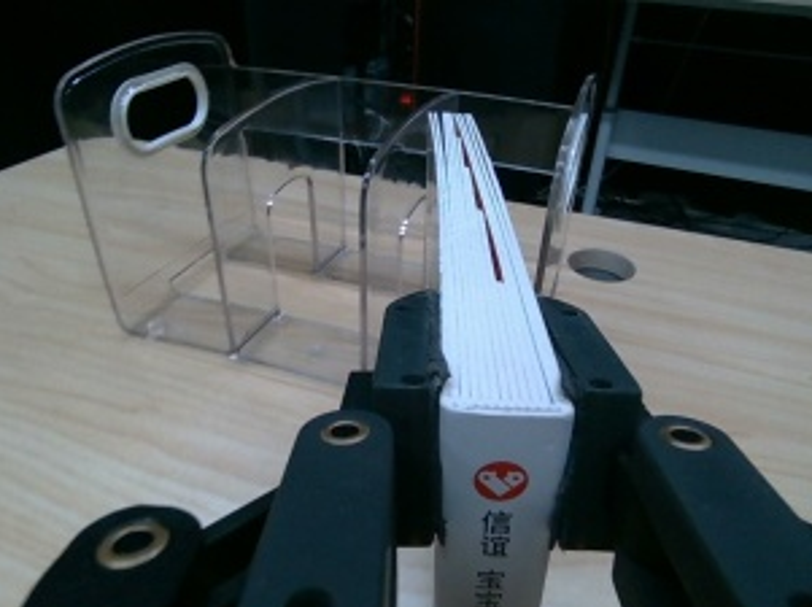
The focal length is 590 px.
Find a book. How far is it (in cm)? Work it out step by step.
Pixel: (503, 406)
Opposite edges: (446, 380), (559, 379)
Apparent span = sqrt((559 - 446)**2 + (380 - 379)**2) = 113 px
Physical span ~ 1.5 cm
Distance from the camera = focal length * physical span / apparent span = 590 * 1.5 / 113 = 7.8 cm
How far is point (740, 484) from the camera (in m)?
0.06
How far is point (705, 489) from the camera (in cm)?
6.2
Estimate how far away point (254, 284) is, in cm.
33.0
